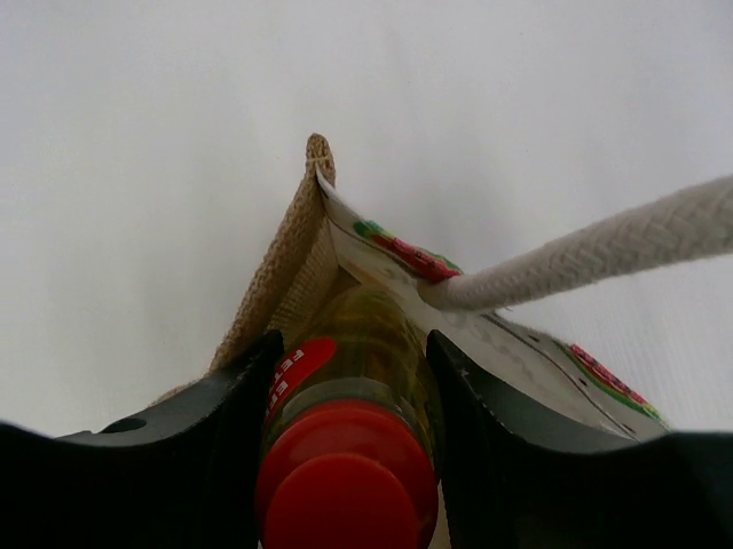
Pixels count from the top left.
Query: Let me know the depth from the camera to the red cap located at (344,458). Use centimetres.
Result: 6.9 cm
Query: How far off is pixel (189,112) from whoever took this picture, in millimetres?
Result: 285 mm
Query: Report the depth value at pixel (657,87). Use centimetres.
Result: 29.2 cm
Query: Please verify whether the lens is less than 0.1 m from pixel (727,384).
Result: no
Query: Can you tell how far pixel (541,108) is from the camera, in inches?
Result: 11.4 in
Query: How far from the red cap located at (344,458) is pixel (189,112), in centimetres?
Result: 27.7 cm
